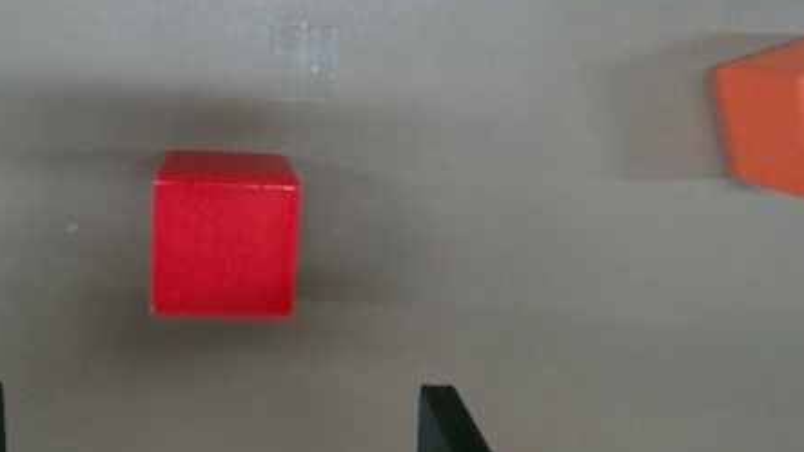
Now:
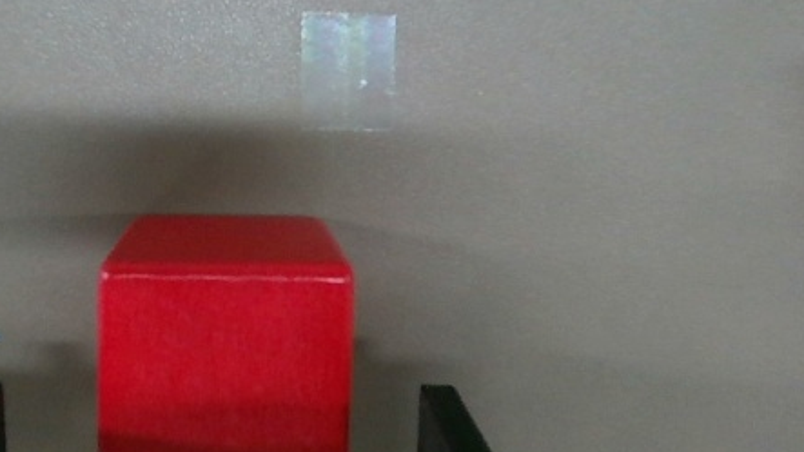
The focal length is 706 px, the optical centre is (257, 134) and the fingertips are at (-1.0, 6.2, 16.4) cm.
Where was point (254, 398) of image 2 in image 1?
[240, 255]
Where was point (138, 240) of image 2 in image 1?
[176, 162]
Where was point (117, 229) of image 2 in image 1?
[155, 158]
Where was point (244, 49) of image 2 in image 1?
[238, 46]
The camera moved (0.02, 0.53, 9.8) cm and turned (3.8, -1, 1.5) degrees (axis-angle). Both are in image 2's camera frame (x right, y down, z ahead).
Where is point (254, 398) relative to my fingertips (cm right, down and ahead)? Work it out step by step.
Match in image 1: (240, 255)
Lens distortion: small
Without the rotation = (240, 255) rotated by (-3.8, 1, -1.5) degrees = (256, 304)
Shift in y = 304 − 398 = -94 px
Pixels from centre = 304 − 134 = 170 px
Depth = (focal length × move down − pixels from centre × move ahead) / shift = (706 × 0.53 − 170 × 9.8) / (-94) = (374.18 − 1666) / (-94) = -1291.82 / (-94) = 13.7 cm
Right of the camera = (x − centre x) × depth / focal length = (254 − 257) × 13.7 / 706 = -0.1 cm
Down from the camera = (y − centre y) × depth / focal length = (398 − 134) × 13.7 / 706 = 5.1 cm
From the fingertips = (right, down, depth) − fingertips = (-0.1, 5.1, 13.7) − (-1.0, 6.2, 16.4) = (0.9, -1.1, -2.7) cm
If I closed now, would that point be between the fingertips? maybe
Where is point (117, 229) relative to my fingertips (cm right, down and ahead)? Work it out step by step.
Match in image 1: (155, 158)
Lens distortion: small
Without the rotation = (155, 158) rotated by (-3.8, 1, -1.5) degrees = (168, 207)
Shift in x = 168 − 117 = 51 px
Pixels from centre = 168 − 257 = -89 px
Depth = (focal length × move right − pixels from centre × move ahead) / shift = (706 × 0.02 − (-89) × 9.8) / 51 = (14.12 − (-872.2)) / 51 = 886.32 / 51 = 17.4 cm
Right of the camera = (x − centre x) × depth / focal length = (117 − 257) × 17.4 / 706 = -3.5 cm
Down from the camera = (y − centre y) × depth / focal length = (229 − 134) × 17.4 / 706 = 2.3 cm
From the fingertips = (right, down, depth) − fingertips = (-3.5, 2.3, 17.4) − (-1.0, 6.2, 16.4) = (-2.5, -3.9, 1.0) cm
If I closed now, would that point be between the fingertips? no
